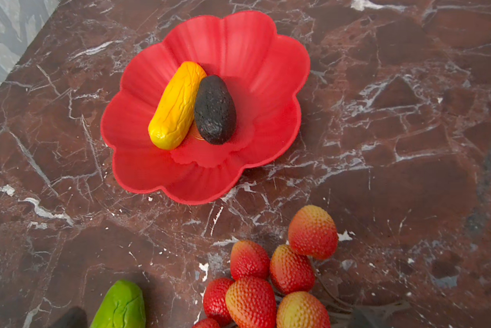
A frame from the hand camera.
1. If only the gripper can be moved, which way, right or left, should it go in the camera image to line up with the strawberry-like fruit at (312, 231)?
Right
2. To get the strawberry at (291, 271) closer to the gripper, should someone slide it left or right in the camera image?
Left
